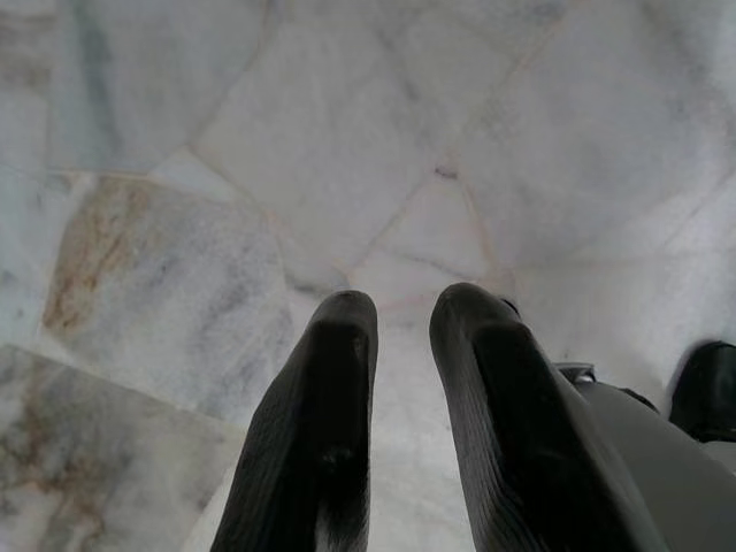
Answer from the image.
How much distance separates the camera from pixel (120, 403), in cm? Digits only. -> 73.7
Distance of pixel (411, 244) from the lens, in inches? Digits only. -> 26.0
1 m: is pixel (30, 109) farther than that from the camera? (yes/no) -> No.
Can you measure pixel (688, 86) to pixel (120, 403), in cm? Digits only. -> 94.1
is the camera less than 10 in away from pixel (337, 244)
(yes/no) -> No.
